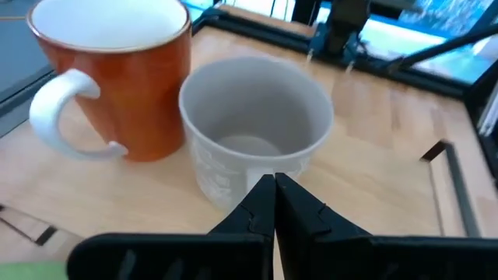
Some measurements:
How far does the handle at (73, 82) sit to either side of the jaws?
Answer: 11.0cm left or so.
How far does the cup at (103, 54) sit to either side of the jaws?
Answer: 9.3cm left or so.
Would the gripper still be short of the handle at (73, 82) after advancing 3cm in the direction it points? Return a boolean.
Answer: True
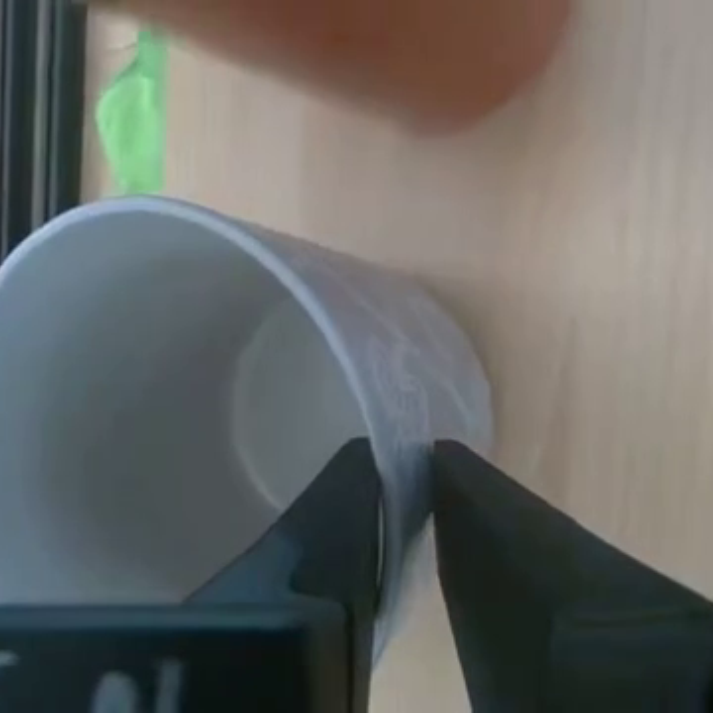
How far does the green cloth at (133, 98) sit to either side of the jaws?
Answer: 16.2cm left or so.
How far does the cup at (191, 347) sit to either side of the jaws?
Answer: 5.1cm left or so.
Would the gripper still be short of the cup at (191, 347) after advancing 10cm in the direction it points? Return a boolean.
Answer: False
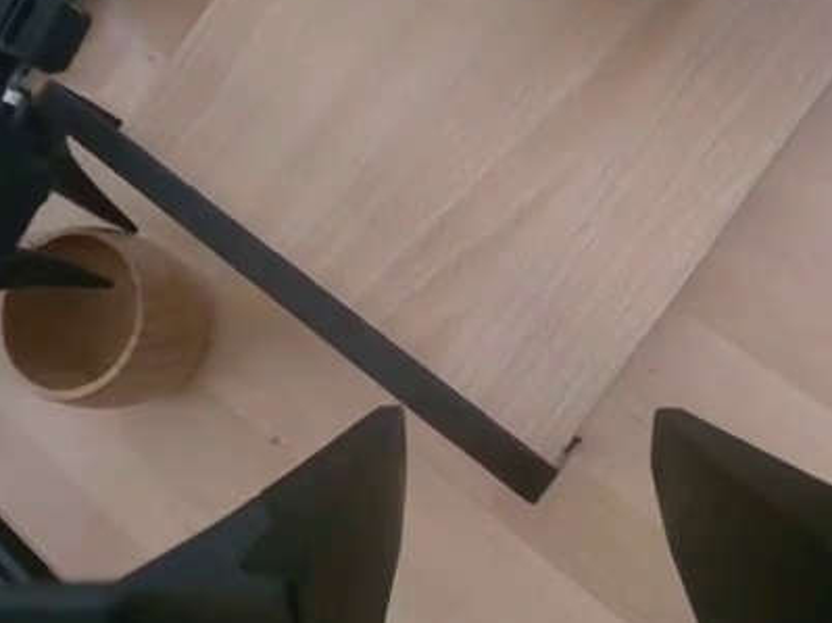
How far does the wooden cup at (103, 346) sit to either side of the jaws?
Answer: 22.6cm left or so.
Would the gripper still be short of the wooden cup at (103, 346) after advancing 60cm in the direction it points? Return a boolean.
Answer: False
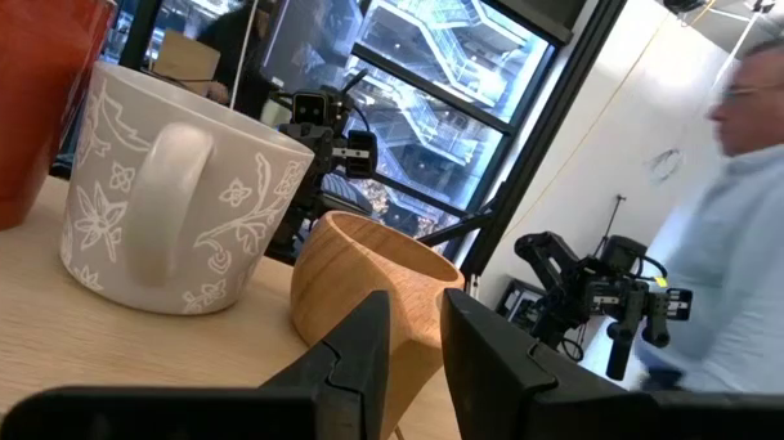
How far does the red mug sit to either side of the jaws?
Answer: 14.6cm left or so.
Would the gripper still be short of the handle after advancing 7.9cm in the direction it points? Return a boolean.
Answer: False
